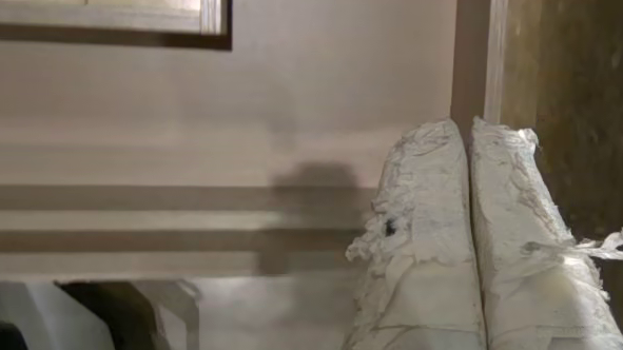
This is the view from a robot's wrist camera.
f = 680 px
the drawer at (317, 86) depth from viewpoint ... 75.3 centimeters
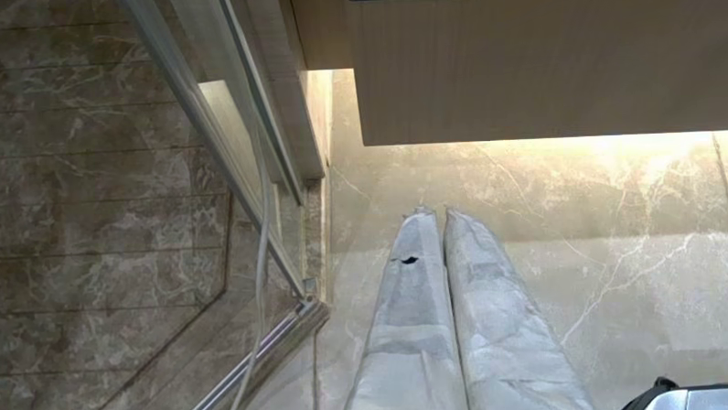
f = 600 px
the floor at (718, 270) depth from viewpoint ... 77.9 centimeters
